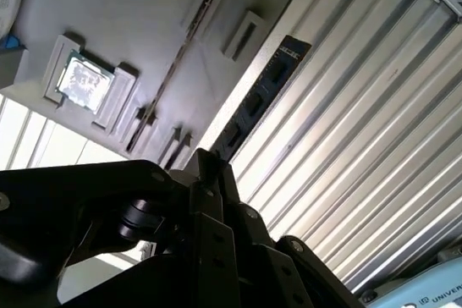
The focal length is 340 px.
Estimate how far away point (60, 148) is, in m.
0.31
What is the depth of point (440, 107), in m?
0.29
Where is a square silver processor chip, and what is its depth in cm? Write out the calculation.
Position in the image: (84, 82)
Edge pixels: (62, 71), (105, 92)
Apparent size = √((105 − 62)² + (92 − 71)²) = 48 px
Actual size ≈ 3.6 cm
Depth = focal length × actual size / apparent size = 340 × 3.6 / 48 = 25.5 cm
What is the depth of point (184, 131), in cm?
29.2
